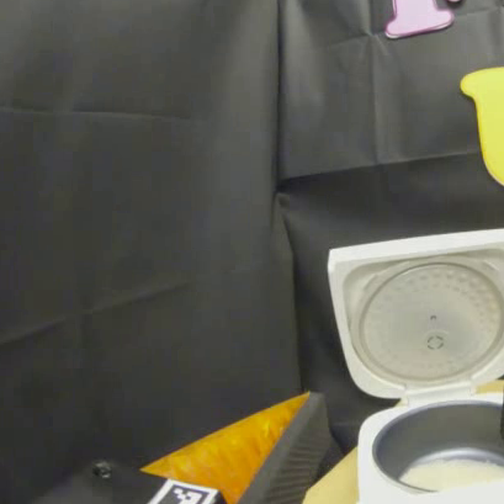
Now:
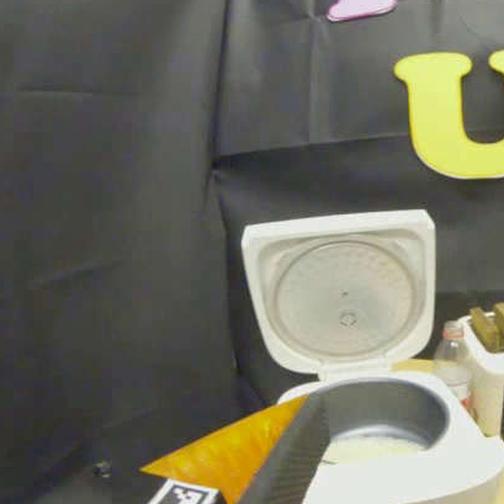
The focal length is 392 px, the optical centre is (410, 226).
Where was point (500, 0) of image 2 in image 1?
out of view
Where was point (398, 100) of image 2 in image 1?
[466, 117]
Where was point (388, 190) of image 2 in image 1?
[462, 209]
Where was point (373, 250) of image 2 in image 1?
[464, 272]
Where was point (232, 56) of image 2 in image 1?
[290, 76]
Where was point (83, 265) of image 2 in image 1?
[145, 289]
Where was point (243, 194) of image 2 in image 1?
[310, 217]
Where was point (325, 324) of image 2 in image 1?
[412, 348]
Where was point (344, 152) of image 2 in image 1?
[414, 171]
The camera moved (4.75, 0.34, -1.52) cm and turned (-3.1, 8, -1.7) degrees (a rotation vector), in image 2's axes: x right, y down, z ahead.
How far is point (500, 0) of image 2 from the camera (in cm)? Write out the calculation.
Same point in image 1: out of view, so can't triangulate
Depth by eye ≈ 81.7 cm
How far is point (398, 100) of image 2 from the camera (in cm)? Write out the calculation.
Same point in image 1: (466, 117)
Lens distortion: too large to triangulate
Depth by eye ≈ 90.2 cm
